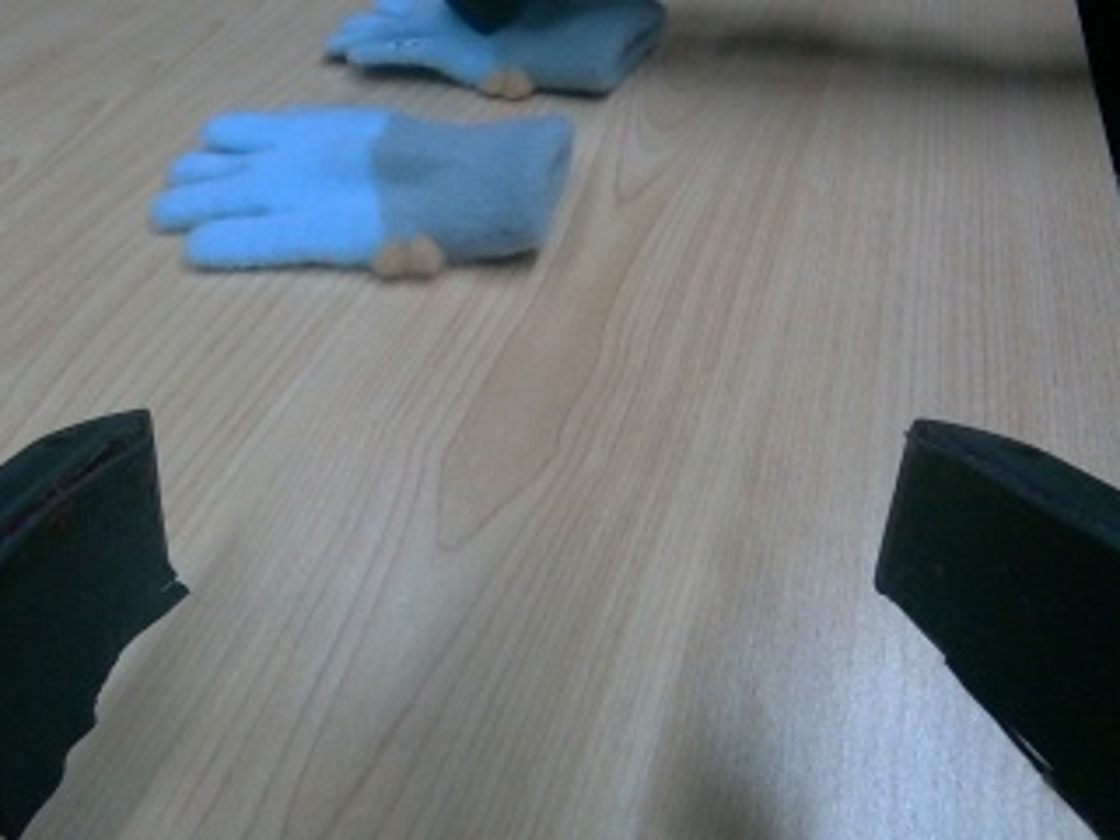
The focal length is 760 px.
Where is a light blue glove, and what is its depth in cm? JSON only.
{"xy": [579, 43], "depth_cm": 27.2}
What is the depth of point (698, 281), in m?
0.198
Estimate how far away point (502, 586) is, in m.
0.142
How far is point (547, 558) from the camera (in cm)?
14.6
